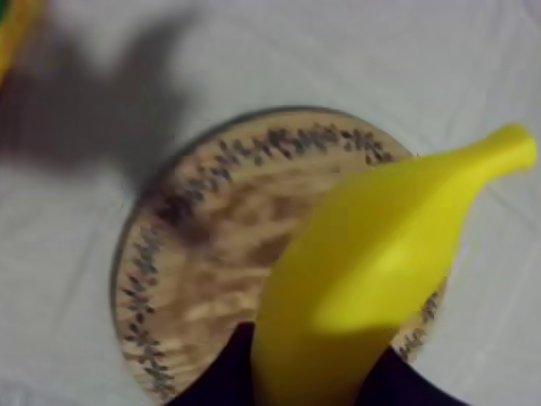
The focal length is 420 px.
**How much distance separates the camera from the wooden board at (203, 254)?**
Depth: 303 millimetres.

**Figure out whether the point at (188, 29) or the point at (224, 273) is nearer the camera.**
The point at (188, 29) is closer to the camera.

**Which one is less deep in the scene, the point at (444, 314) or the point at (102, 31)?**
It's the point at (102, 31).

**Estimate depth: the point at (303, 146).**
Roughly 305 millimetres from the viewpoint.

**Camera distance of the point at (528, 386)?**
501 millimetres from the camera.

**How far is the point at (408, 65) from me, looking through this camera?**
The camera is 322 millimetres from the point at (408, 65).

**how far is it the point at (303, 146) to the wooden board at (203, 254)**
Roughly 108 millimetres.

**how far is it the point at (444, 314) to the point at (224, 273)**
approx 237 millimetres

